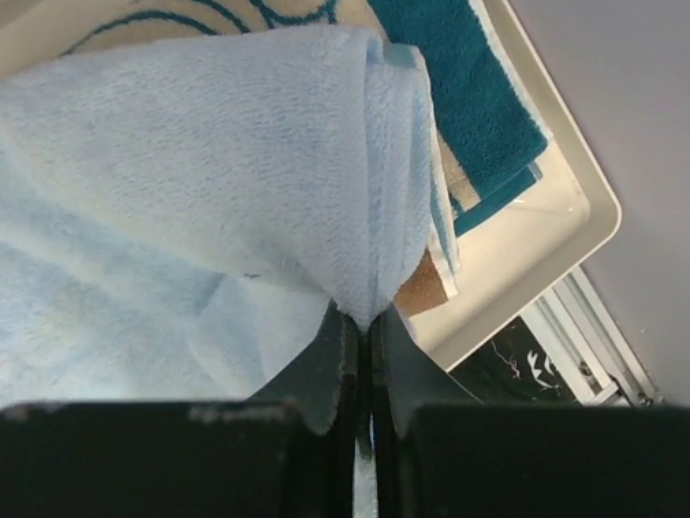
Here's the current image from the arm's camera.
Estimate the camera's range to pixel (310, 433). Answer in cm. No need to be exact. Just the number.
4
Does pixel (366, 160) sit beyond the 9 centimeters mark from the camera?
Yes.
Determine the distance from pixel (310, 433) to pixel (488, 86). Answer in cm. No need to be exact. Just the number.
27
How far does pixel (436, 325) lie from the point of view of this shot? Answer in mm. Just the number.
341
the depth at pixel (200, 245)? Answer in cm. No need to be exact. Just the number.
17
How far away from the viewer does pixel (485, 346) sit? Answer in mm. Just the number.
377
